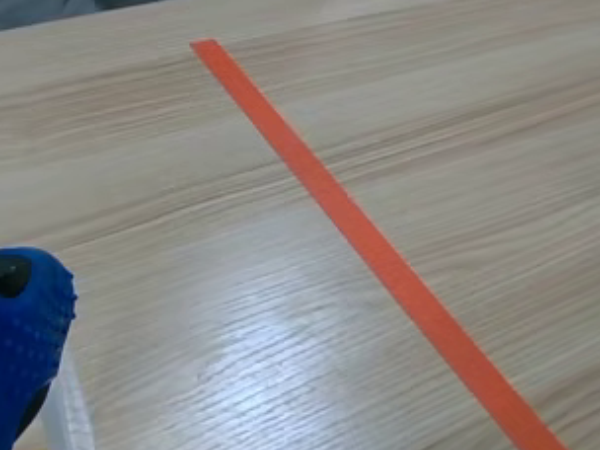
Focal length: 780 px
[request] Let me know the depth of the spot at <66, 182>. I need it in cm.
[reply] 43.2
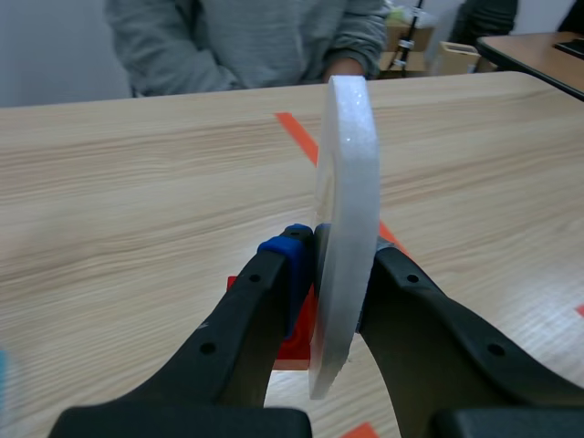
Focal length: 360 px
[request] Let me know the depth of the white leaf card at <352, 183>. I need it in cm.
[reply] 9.3
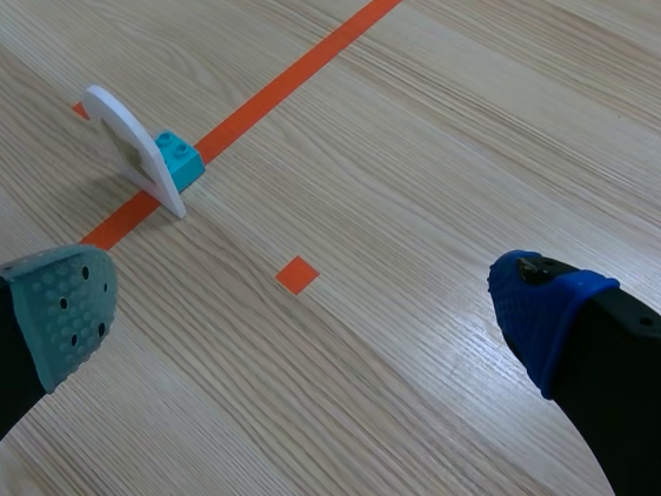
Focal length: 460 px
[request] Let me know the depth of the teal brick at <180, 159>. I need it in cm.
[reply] 30.2
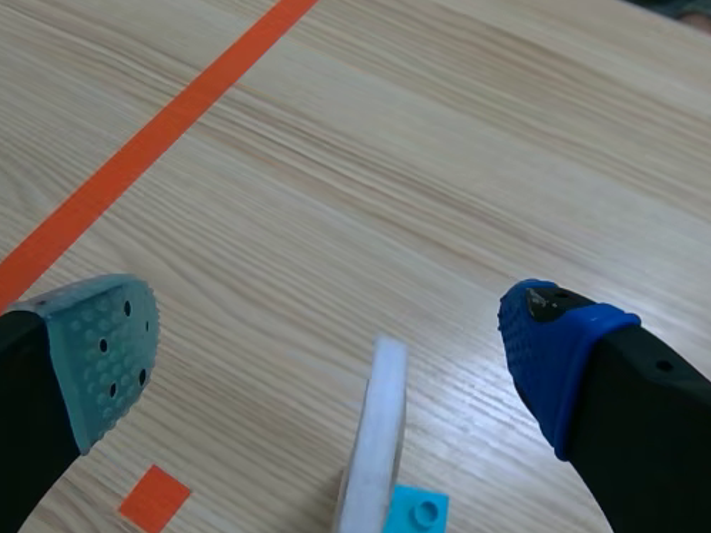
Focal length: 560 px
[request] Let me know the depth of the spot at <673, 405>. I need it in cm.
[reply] 7.6
